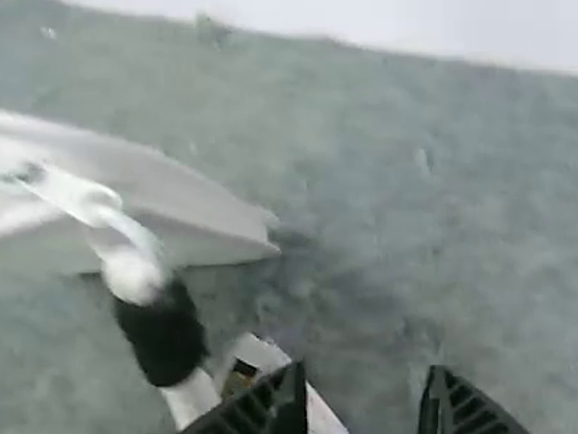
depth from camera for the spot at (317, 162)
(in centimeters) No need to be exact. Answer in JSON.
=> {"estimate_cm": 43}
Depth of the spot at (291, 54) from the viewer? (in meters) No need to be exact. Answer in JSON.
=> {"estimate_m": 0.53}
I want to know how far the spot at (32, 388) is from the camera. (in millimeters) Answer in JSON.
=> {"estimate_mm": 332}
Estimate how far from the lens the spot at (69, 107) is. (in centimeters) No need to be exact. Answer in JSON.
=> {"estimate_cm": 53}
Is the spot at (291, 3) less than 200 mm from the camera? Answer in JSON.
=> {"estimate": false}
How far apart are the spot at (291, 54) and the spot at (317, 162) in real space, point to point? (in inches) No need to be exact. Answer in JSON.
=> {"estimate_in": 5}
